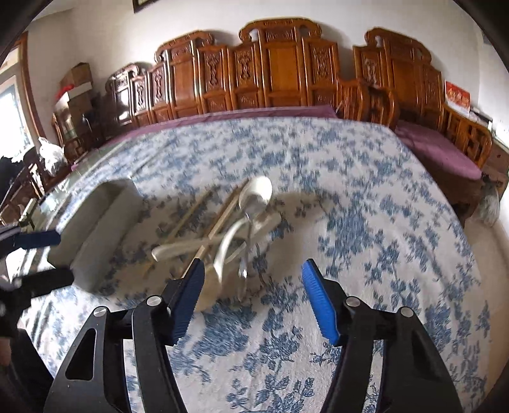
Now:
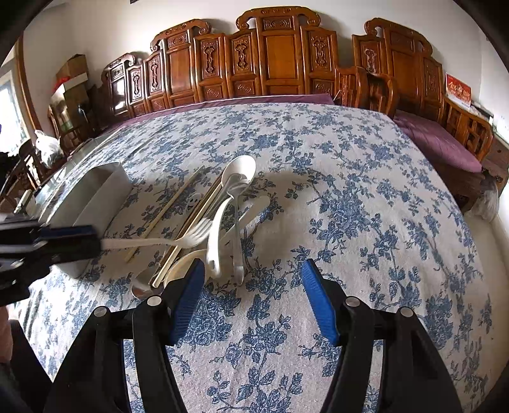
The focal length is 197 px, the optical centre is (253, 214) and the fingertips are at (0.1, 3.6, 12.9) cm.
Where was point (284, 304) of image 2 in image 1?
[296, 316]
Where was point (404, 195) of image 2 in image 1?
[405, 210]
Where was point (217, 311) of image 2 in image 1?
[235, 324]
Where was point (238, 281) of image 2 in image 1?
[253, 296]
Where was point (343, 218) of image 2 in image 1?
[348, 235]
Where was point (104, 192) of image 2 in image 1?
[116, 208]
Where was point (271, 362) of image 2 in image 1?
[285, 369]
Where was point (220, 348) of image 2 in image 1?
[238, 357]
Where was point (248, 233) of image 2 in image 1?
[261, 251]
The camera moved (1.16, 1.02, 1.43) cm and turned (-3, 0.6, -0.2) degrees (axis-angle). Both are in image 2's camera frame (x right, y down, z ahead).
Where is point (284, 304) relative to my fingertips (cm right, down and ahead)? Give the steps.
Match in image 1: (296, 316)
Lens distortion: too large to triangulate
Depth ≈ 15.3 cm
Right of the camera ≈ 2.6 cm
Down from the camera ≈ 7.7 cm
From the fingertips = (right, down, depth) - fingertips = (2.6, 7.7, 15.3) - (0.1, 3.6, 12.9) = (2.5, 4.1, 2.4) cm
Is that point where the fingertips would close? no
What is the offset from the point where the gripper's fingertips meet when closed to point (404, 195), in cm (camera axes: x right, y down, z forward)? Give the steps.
Match in image 1: (405, 210)
Lens distortion: too large to triangulate
Depth ≈ 22.1 cm
Right of the camera ≈ 21.8 cm
Down from the camera ≈ -2.7 cm
From the fingertips = (right, down, depth) - fingertips = (21.8, -2.7, 22.1) - (0.1, 3.6, 12.9) = (21.7, -6.3, 9.2) cm
Is that point where the fingertips would close? no
